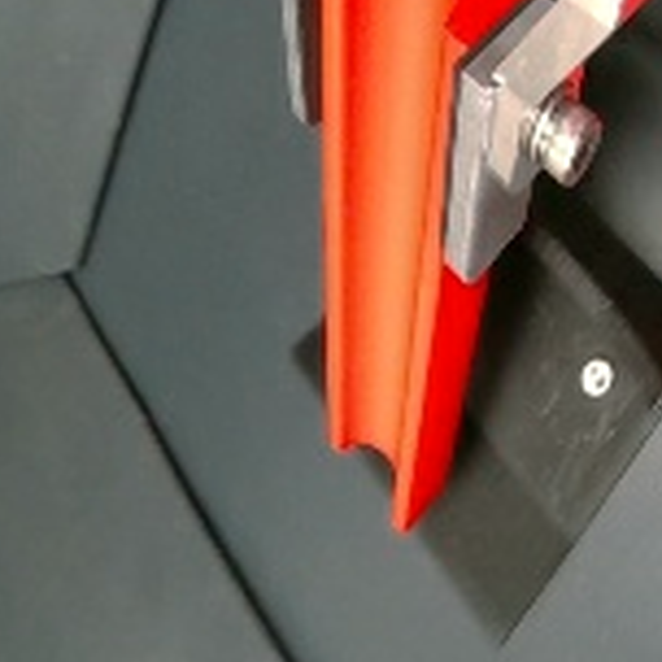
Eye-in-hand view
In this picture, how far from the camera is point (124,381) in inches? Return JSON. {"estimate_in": 16.5}
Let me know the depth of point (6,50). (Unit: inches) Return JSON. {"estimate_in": 14.8}
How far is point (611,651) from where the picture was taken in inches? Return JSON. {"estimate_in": 10.0}
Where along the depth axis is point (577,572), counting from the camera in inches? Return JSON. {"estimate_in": 10.2}
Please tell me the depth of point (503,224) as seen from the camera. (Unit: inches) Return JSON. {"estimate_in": 5.5}
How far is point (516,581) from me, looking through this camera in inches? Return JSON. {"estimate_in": 9.7}
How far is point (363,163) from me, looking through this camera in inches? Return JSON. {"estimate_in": 7.1}
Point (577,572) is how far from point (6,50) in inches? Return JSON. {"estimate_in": 13.8}
